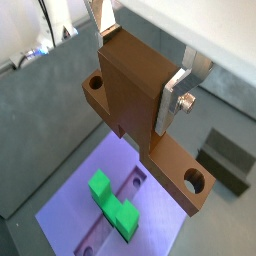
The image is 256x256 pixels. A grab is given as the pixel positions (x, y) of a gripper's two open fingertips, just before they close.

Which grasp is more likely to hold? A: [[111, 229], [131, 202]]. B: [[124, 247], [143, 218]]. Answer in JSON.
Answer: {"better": "A", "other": "off_balance"}

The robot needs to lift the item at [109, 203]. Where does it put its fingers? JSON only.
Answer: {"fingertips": [[99, 212], [115, 185]]}

